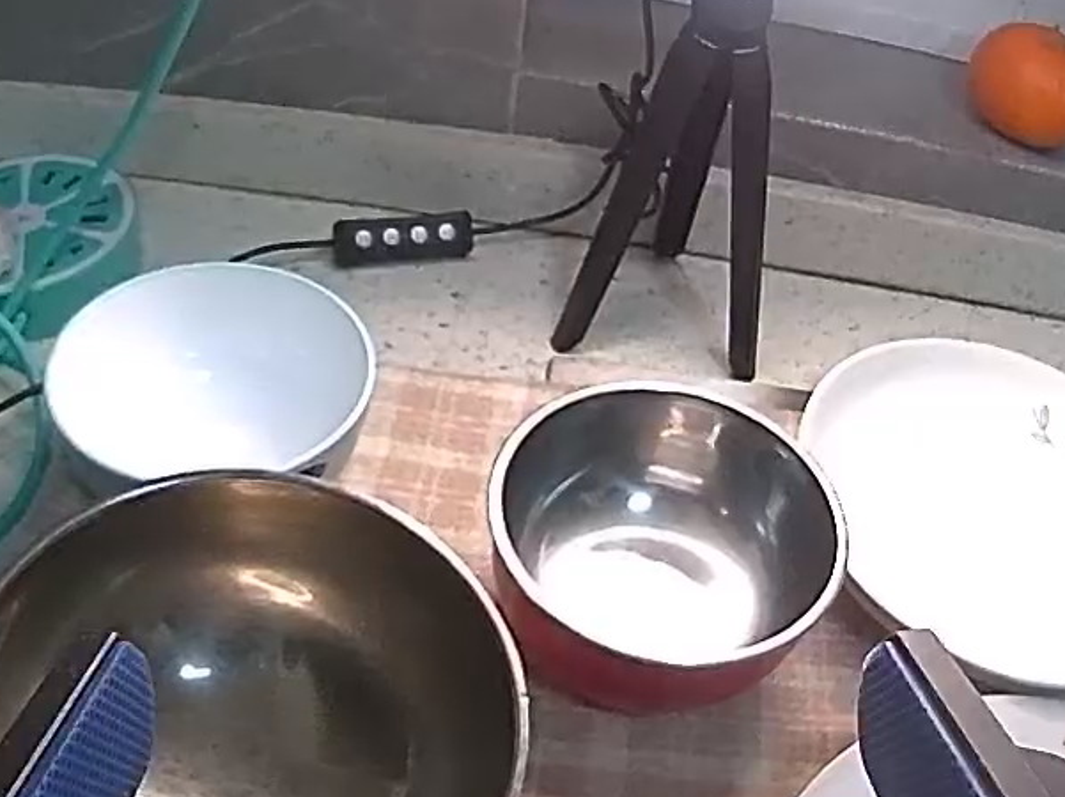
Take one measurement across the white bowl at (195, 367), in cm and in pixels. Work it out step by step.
True size: about 11.1 cm
Edge pixels: (46, 385), (374, 360)
Apparent size = sqrt((374 - 46)^2 + (385 - 360)^2) = 329 px
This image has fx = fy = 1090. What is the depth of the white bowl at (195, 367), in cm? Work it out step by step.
Depth = focal length * true size / apparent size = 1090 * 11.1 / 329 = 36.8 cm
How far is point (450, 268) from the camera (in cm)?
54.4
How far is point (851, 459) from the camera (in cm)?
41.8
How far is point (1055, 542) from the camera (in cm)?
40.2
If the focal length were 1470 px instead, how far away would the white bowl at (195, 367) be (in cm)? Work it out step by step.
Depth = focal length * true size / apparent size = 1470 * 11.1 / 329 = 49.6 cm
